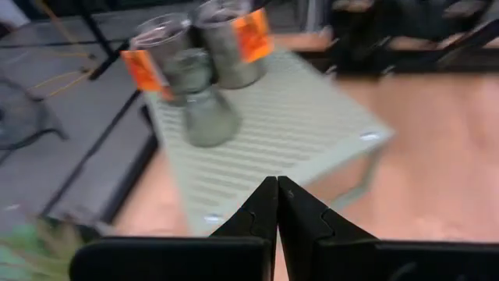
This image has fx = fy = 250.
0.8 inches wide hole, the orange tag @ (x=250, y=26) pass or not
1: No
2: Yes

1: No

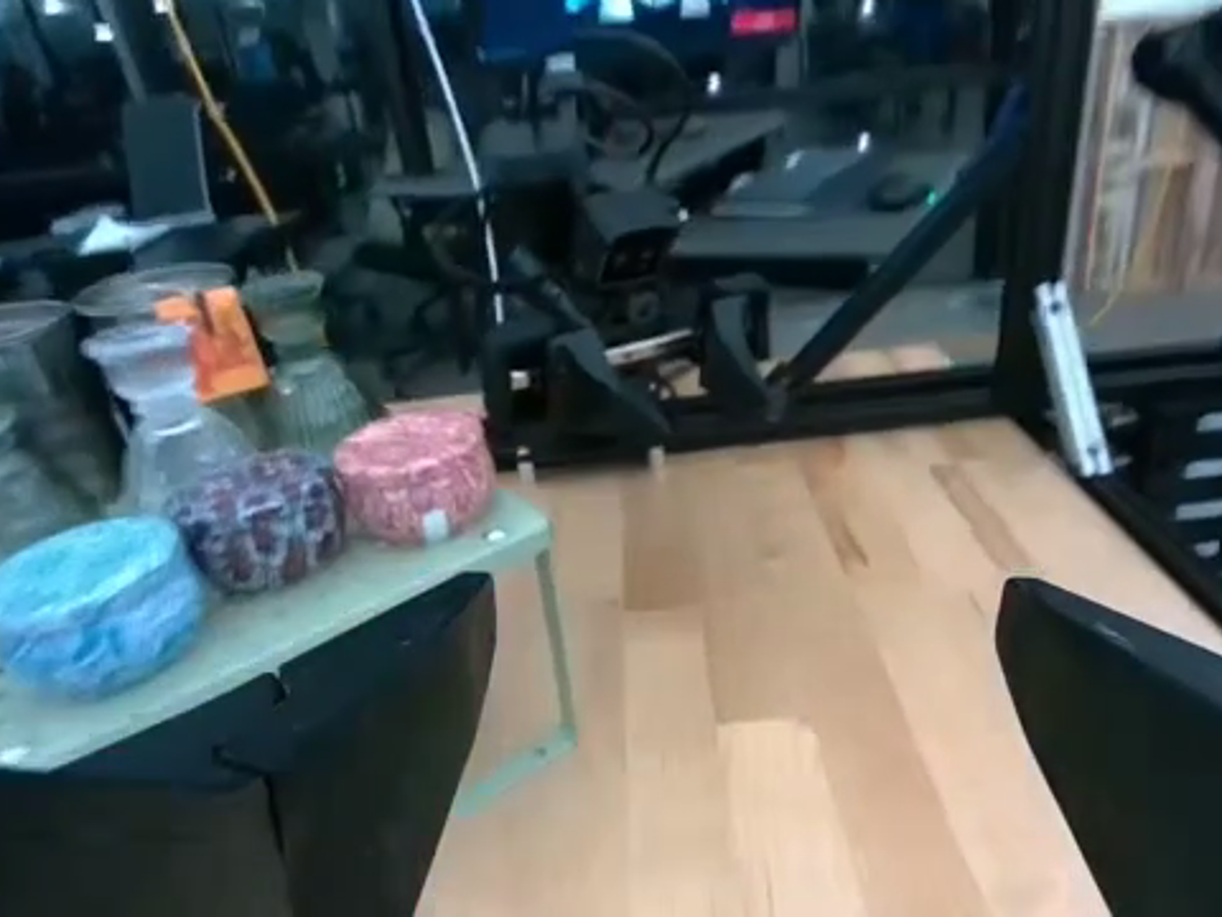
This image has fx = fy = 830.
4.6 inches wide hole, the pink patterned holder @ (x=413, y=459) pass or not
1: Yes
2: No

1: Yes

